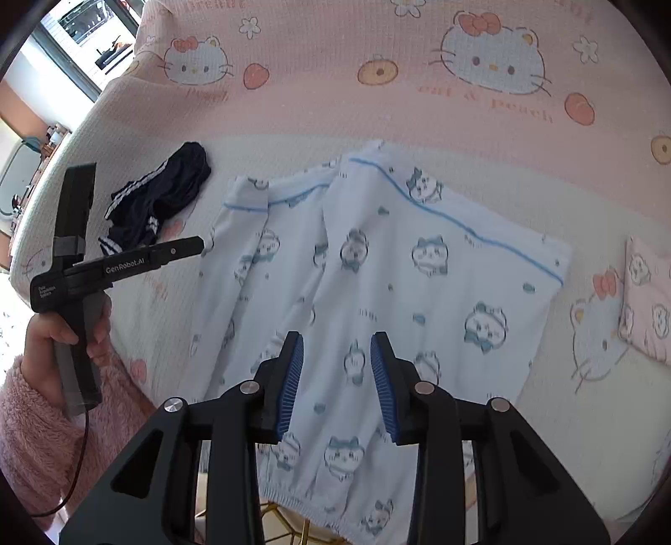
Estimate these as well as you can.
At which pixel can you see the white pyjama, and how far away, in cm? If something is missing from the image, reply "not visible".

(378, 294), 23 centimetres

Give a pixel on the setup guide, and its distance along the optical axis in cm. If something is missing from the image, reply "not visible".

not visible

